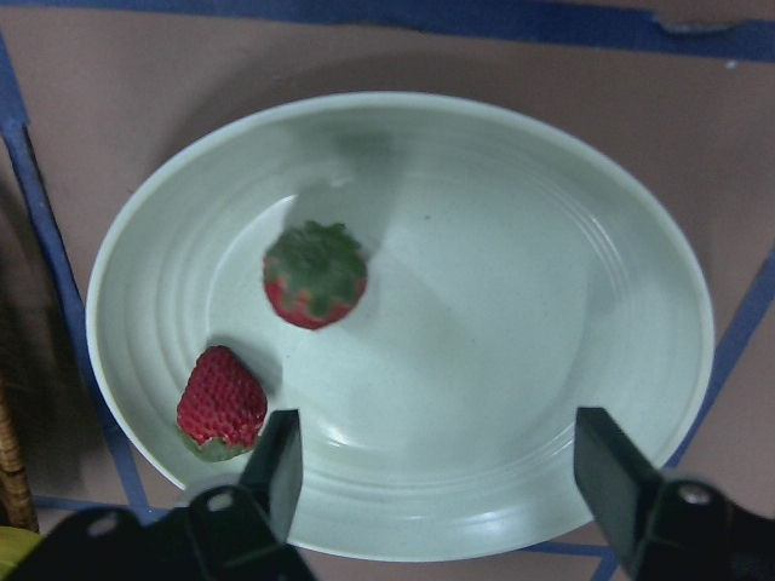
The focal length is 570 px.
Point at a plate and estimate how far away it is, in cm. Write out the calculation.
Pixel: (537, 291)
Opposite edges: (88, 313), (712, 340)
Size in pixels = √((712 - 88)² + (340 - 313)²) = 625 px
Physical size ≈ 18.5 cm
Depth = focal length × physical size / size in pixels = 570 × 18.5 / 625 = 16.9 cm
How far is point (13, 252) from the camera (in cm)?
19.1
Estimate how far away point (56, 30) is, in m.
0.148
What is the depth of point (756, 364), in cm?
20.5
